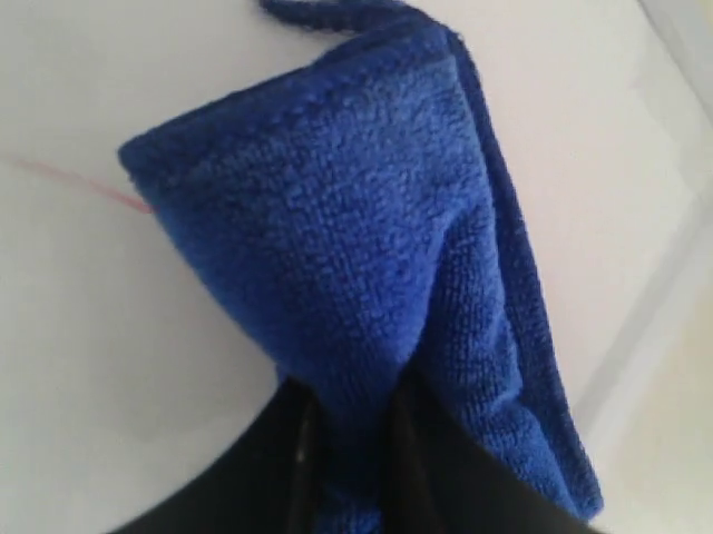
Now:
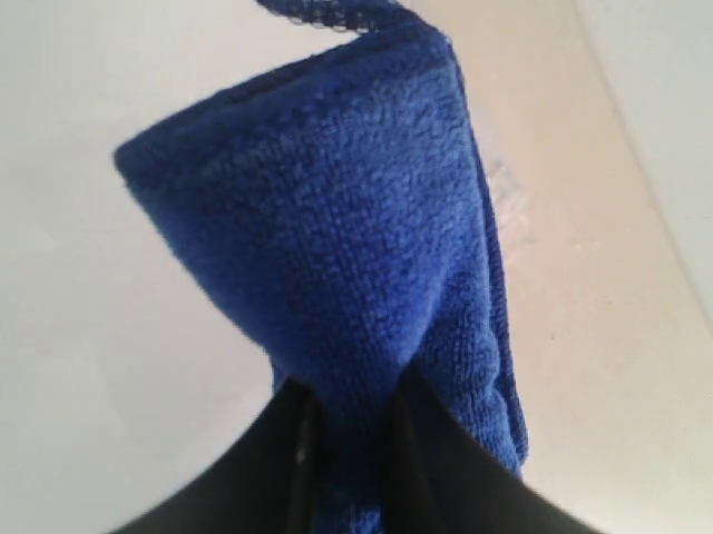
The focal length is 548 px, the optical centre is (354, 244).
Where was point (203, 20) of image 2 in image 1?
out of view
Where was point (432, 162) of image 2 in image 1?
moved
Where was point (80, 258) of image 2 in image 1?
[76, 247]
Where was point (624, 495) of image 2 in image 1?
out of view
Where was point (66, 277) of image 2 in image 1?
[56, 274]
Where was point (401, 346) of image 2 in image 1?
moved
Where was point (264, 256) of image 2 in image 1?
moved
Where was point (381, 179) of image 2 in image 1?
moved
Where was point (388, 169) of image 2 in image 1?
moved
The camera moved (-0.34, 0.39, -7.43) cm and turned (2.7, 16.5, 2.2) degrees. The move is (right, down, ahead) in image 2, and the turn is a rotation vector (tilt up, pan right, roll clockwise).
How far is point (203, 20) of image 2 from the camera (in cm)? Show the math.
Same point in image 1: out of view, so can't triangulate
Depth ~ 17.7 cm
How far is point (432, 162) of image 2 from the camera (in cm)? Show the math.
Same point in image 1: it moved, so can't triangulate
Depth ~ 9.9 cm
